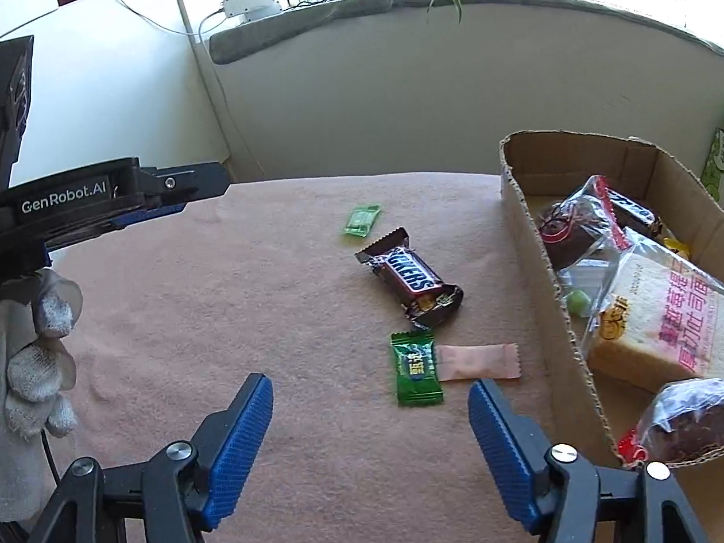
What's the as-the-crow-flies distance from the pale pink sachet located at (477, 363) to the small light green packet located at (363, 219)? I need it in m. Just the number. 0.164
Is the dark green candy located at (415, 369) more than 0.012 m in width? yes
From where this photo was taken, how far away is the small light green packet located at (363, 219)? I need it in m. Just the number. 0.300
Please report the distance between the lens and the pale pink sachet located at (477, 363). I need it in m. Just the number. 0.190
